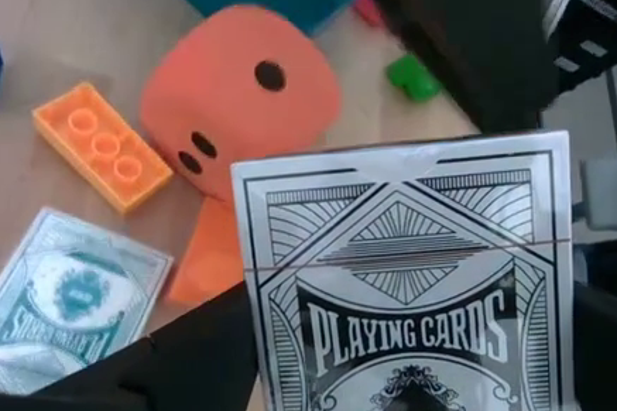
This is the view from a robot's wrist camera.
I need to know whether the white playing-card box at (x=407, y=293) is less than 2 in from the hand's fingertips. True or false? true
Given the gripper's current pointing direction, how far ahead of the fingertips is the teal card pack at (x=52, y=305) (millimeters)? 84 mm ahead.
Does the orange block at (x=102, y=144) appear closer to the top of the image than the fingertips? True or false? True.
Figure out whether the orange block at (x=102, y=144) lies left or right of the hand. Left, as far as I can tell.
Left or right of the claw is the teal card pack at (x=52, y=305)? Easy: left.
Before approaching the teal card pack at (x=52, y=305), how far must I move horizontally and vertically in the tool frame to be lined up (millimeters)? It's 151 mm to the left and 56 mm down in the gripper's frame.
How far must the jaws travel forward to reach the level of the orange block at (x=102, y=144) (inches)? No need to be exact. Looks like 5 in.
